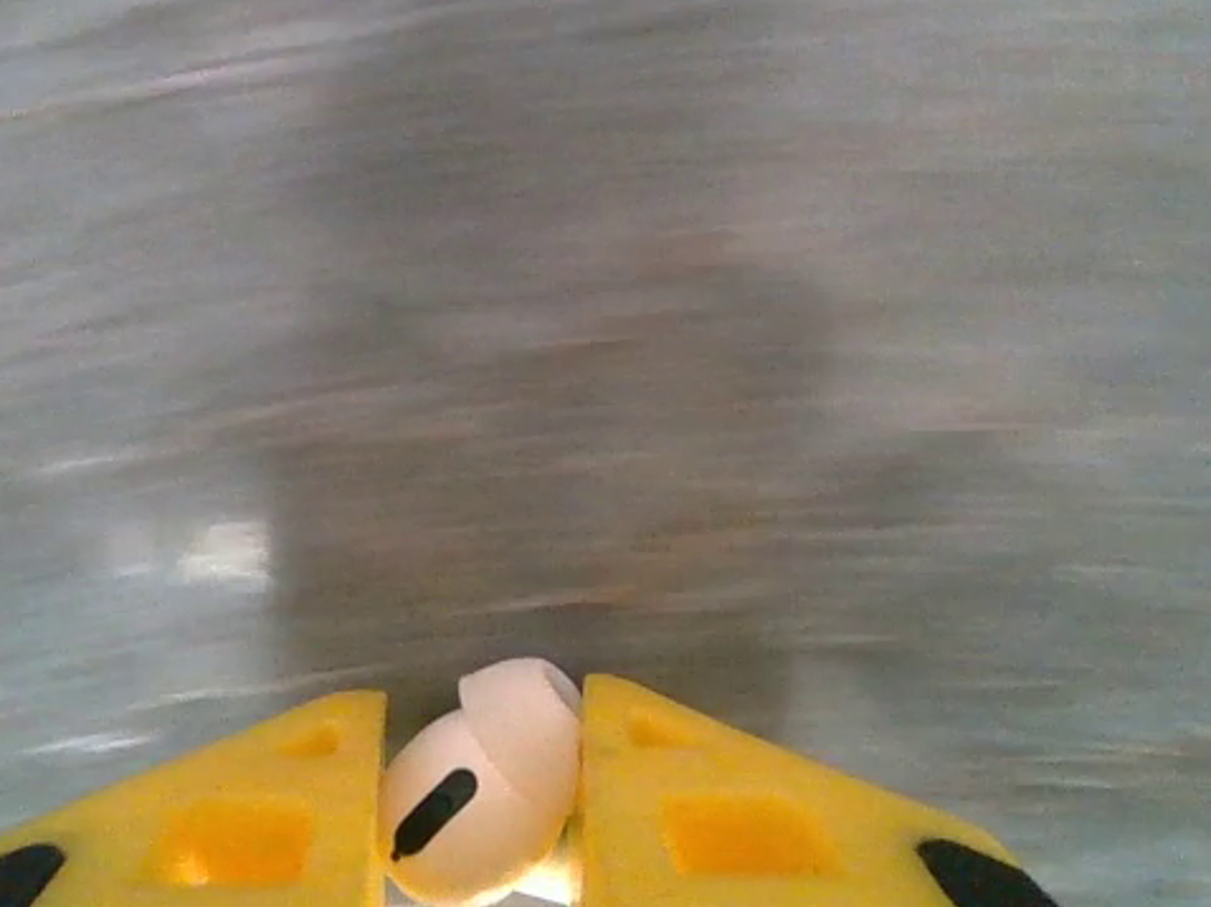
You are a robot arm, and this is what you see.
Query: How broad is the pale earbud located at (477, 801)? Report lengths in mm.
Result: About 14 mm.
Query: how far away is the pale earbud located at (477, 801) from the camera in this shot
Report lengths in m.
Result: About 0.08 m.
